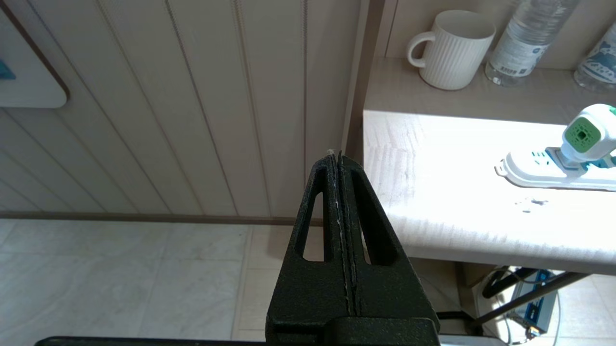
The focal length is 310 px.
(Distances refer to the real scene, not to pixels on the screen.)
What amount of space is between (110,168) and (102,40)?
509 mm

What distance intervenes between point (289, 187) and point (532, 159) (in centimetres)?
70.9

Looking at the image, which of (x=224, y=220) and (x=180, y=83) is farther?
(x=224, y=220)

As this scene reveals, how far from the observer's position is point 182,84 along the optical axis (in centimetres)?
72.6

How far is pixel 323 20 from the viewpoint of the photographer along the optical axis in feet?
1.893

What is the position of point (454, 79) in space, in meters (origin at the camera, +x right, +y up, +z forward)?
(0.248, 0.168, 0.528)

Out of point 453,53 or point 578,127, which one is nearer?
point 578,127

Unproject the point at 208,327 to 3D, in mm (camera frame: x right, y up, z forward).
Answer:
(-327, -495, 1023)

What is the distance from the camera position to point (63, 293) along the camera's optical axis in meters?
1.092

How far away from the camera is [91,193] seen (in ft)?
3.803

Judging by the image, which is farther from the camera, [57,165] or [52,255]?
[52,255]

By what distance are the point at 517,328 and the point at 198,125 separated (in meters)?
1.189

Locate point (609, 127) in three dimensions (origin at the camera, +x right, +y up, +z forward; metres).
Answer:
(0.371, 0.063, 0.381)

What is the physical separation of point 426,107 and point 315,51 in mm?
256

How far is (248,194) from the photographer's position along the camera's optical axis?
1093 mm

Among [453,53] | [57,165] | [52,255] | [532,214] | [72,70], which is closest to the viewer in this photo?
[532,214]

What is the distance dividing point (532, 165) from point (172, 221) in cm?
121.8

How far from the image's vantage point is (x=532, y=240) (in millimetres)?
403

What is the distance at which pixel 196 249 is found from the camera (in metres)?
1.195

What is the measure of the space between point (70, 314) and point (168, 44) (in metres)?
0.990

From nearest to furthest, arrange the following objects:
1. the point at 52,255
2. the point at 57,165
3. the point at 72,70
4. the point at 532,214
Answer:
the point at 532,214 < the point at 72,70 < the point at 57,165 < the point at 52,255

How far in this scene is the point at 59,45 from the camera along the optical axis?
661 mm

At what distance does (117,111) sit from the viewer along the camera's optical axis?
2.662 feet
